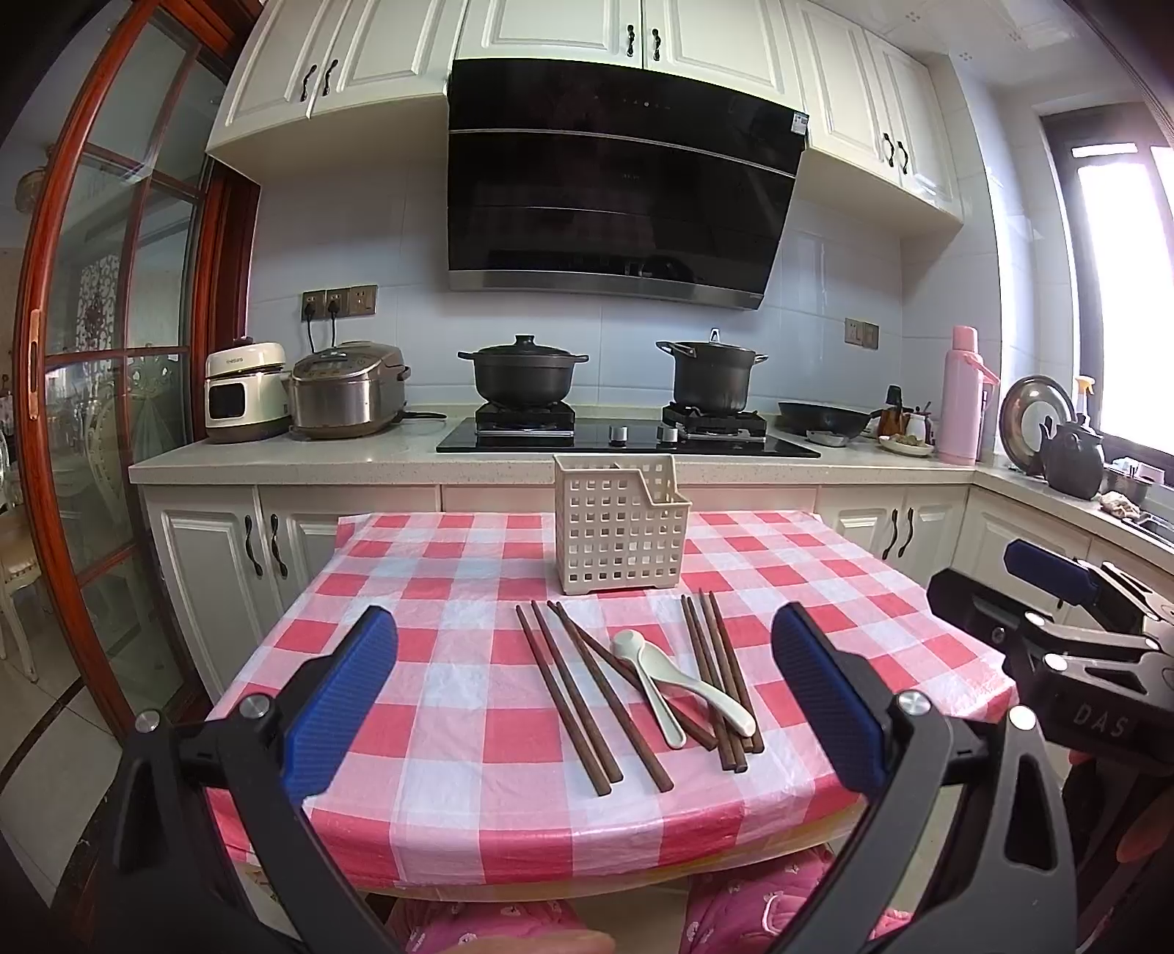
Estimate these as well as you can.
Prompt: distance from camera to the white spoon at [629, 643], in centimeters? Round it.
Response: 38 centimeters

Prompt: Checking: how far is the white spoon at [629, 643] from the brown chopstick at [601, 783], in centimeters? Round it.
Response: 14 centimeters

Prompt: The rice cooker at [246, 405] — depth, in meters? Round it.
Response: 0.85 meters

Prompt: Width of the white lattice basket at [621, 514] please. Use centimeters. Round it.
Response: 15 centimeters

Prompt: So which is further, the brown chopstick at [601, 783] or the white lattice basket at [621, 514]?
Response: the white lattice basket

